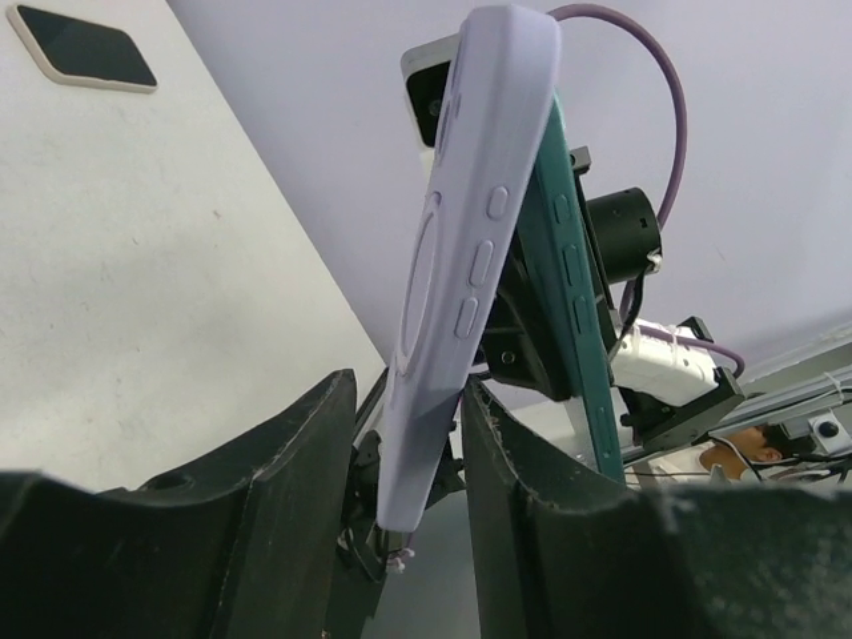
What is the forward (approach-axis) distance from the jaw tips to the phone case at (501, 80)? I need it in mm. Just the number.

21

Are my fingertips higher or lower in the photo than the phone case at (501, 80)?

lower

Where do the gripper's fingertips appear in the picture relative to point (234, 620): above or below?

above

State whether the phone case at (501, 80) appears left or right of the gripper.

right

